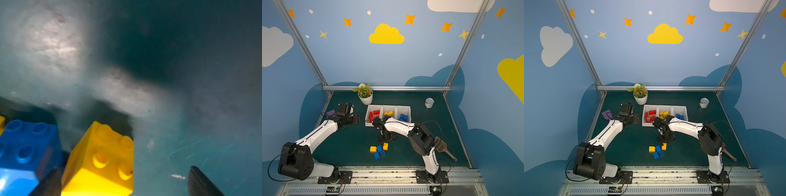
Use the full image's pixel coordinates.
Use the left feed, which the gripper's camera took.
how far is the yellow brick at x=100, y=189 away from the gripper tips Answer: Roughly 1.1 centimetres.
